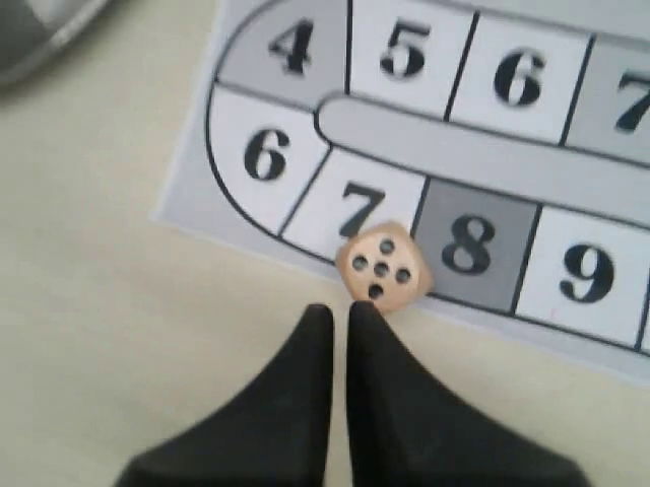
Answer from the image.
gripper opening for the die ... 3 centimeters
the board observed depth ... 21 centimeters
